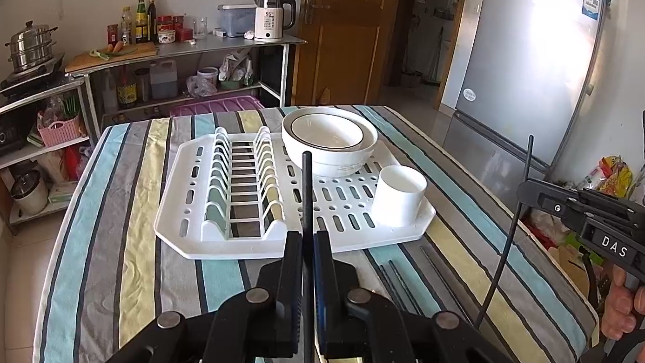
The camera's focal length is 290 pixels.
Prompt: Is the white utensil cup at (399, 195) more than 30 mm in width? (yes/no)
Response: yes

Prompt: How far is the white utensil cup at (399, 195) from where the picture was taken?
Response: about 353 mm

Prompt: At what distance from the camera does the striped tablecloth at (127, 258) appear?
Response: about 290 mm

